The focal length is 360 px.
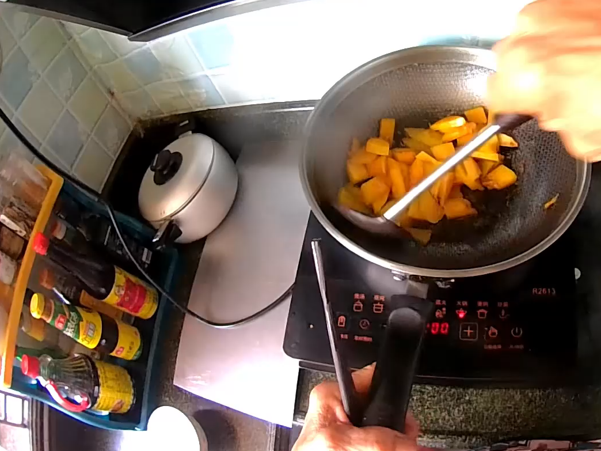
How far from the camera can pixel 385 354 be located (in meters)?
0.236

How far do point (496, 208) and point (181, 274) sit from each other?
1.874ft

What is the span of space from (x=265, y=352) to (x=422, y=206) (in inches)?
14.09

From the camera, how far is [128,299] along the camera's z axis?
584mm

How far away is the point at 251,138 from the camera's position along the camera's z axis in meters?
0.736

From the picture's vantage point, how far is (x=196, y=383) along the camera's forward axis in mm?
573

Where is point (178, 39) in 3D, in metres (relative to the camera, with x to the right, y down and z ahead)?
(-0.254, -0.331, 0.575)

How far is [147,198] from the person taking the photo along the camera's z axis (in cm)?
65.3

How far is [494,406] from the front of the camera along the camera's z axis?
394 mm

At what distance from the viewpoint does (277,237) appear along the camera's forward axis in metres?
0.647

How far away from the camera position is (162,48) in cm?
60.3

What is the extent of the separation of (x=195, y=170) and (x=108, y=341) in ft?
1.159

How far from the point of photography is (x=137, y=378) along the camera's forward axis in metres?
0.589

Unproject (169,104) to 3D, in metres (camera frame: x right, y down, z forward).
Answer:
(-0.322, -0.266, 0.757)

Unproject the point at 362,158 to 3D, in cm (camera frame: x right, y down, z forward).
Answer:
(7.5, -8.2, 42.5)

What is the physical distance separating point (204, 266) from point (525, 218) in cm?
54.8
